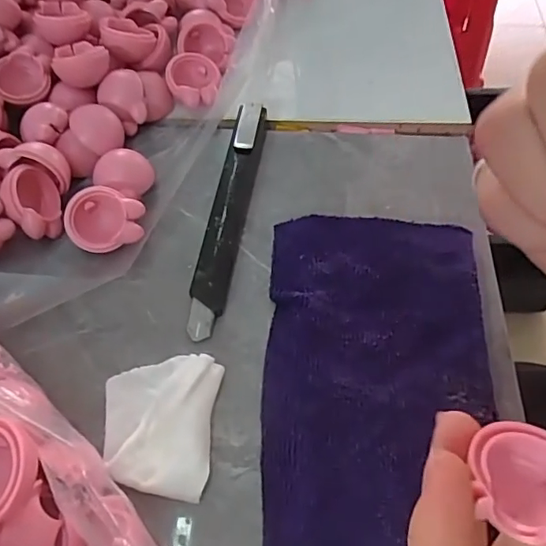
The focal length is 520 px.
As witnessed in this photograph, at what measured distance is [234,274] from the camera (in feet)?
0.766

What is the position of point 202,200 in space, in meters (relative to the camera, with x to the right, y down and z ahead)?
(-0.035, -0.036, 0.255)

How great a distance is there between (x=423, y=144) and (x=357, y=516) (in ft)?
0.625

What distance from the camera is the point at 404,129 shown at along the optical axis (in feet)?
0.940

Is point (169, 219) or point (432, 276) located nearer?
point (432, 276)

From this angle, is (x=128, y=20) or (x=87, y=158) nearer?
(x=87, y=158)

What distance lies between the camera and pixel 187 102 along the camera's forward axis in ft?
0.916

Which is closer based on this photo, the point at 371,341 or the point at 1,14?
the point at 371,341

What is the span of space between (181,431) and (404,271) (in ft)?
0.372

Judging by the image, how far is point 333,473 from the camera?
17.8cm

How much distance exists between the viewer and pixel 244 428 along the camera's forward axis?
196 mm

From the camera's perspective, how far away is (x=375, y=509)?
6.75 inches

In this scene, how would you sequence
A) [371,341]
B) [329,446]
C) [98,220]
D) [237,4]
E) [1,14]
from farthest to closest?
1. [237,4]
2. [1,14]
3. [98,220]
4. [371,341]
5. [329,446]

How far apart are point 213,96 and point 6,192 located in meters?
0.116

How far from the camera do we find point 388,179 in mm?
265

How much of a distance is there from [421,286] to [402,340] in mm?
27

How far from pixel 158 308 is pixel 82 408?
51mm

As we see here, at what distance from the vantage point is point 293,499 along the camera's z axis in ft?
0.571

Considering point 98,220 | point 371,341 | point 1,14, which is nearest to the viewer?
point 371,341

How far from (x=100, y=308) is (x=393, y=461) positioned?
0.132m

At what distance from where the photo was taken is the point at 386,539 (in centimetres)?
16.6

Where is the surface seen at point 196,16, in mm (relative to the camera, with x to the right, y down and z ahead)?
(-46, -153, 309)

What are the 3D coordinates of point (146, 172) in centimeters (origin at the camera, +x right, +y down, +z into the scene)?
(-6.2, -4.9, 25.3)
